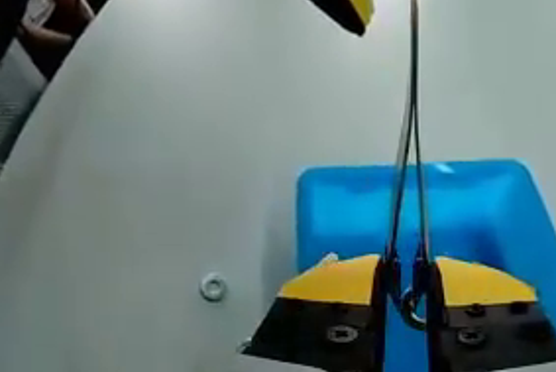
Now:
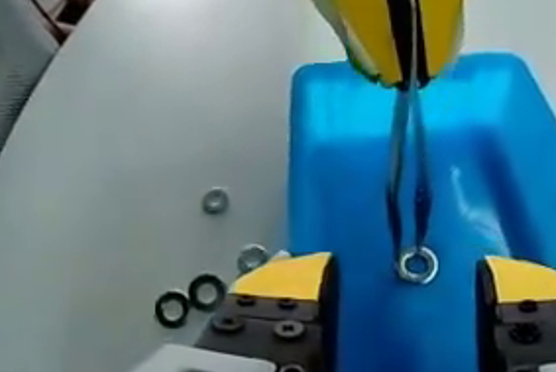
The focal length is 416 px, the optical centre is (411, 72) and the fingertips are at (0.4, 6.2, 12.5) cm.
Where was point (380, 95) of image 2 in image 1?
[377, 197]
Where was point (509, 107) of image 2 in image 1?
[507, 207]
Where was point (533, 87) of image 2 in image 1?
[530, 186]
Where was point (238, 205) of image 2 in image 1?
[237, 293]
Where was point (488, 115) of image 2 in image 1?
[487, 213]
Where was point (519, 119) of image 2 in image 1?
[515, 217]
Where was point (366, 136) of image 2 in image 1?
[364, 233]
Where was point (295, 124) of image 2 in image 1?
[301, 218]
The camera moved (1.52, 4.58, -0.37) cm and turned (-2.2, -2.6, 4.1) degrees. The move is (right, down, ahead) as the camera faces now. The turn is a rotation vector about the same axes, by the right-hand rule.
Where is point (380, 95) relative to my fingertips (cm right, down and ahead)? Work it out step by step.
Same point in image 1: (377, 197)
Lens distortion: small
Without the rotation = (377, 197) rotated by (2.2, 2.6, -4.1) degrees = (405, 181)
Shift in y = 181 - 95 = 86 px
Pixels from centre = 181 - 72 = 109 px
Depth = (focal length · move down - pixels from centre · move ahead) / shift = (416 · 4.58 - 109 · (-0.37)) / 86 = (1905.28 - (-40.33)) / 86 = 1945.61 / 86 = 22.6 cm
Right of the camera = (x - centre x) · depth / focal length = (380 - 411) · 22.6 / 416 = -1.7 cm
Down from the camera = (y - centre y) · depth / focal length = (95 - 72) · 22.6 / 416 = 1.2 cm
Offset = (right, down, depth) - fingertips = (-1.7, 1.2, 22.6) - (0.4, 6.2, 12.5) = (-2.1, -5.0, 10.1) cm
Between the fingers? no
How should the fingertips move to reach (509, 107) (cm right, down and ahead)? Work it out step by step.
Same point in image 1: (507, 207)
Lens distortion: too large to triangulate
Estimated depth ≈ 22.5 cm
Right of the camera = (x - centre x) · depth / focal length = (509 - 411) · 22.5 / 416 = 5.3 cm
Down from the camera = (y - centre y) · depth / focal length = (107 - 72) · 22.5 / 416 = 1.9 cm
Offset = (right, down, depth) - fingertips = (5.3, 1.9, 22.5) - (0.4, 6.2, 12.5) = (4.9, -4.3, 10.0) cm
Between the fingers? no
